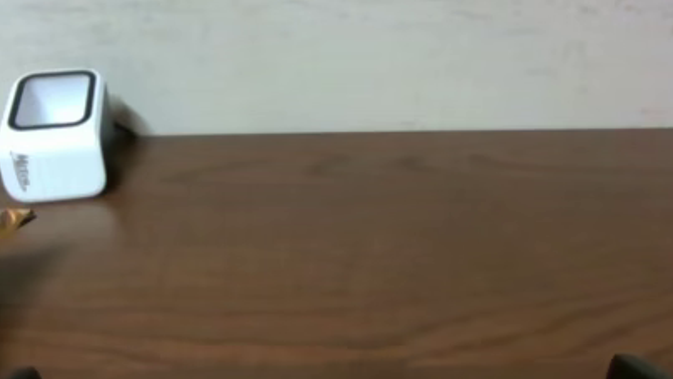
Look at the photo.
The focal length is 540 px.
(1) how far away is pixel 303,187 from the camera in this shot
Solution: 0.506 m
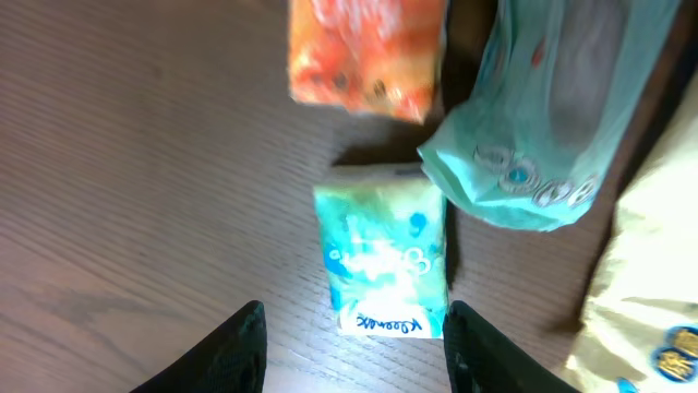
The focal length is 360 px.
(2) how far away is pixel 1,275 from the camera in this shot
Solution: 0.235 m
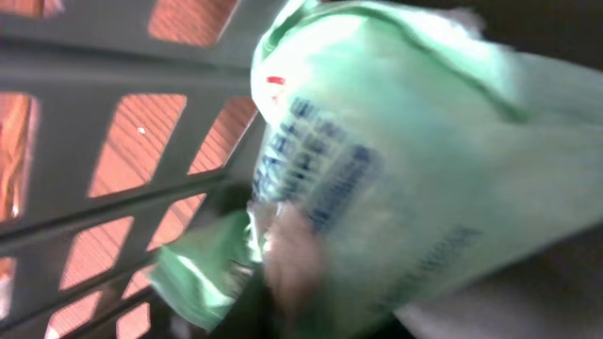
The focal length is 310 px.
(3) how far away is pixel 168,51 from the camera in this shot
Solution: 0.043 m
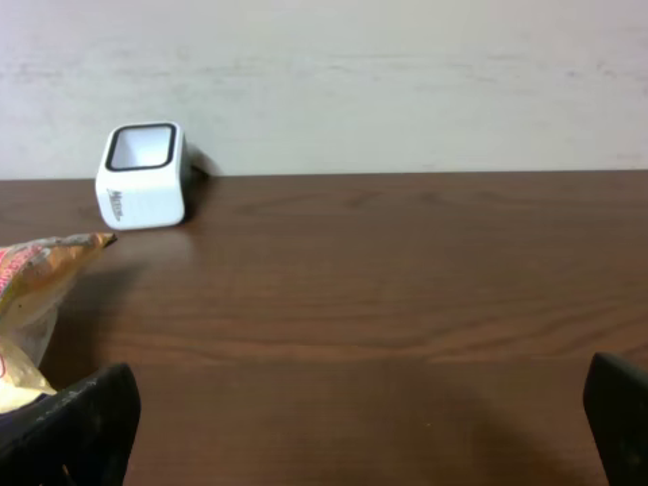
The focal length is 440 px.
(4) how far away is pixel 465,181 from the camera in this shot
Solution: 0.576 m
